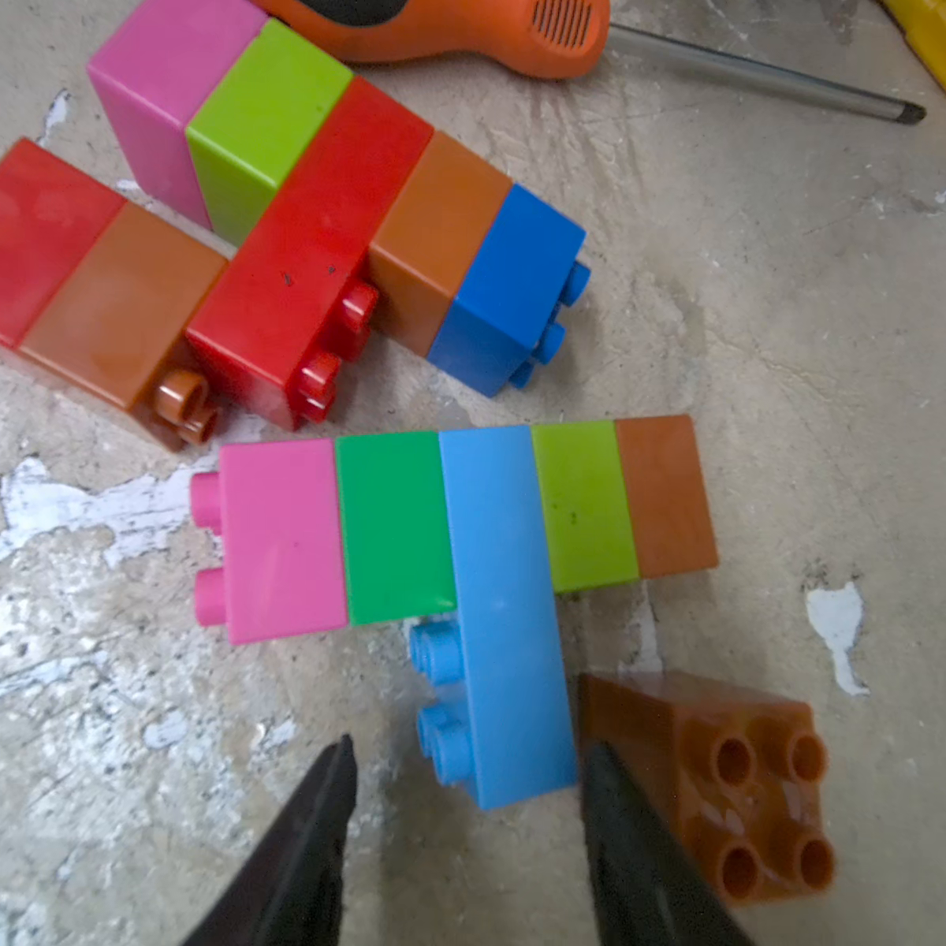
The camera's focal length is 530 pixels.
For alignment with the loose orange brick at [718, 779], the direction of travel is right.
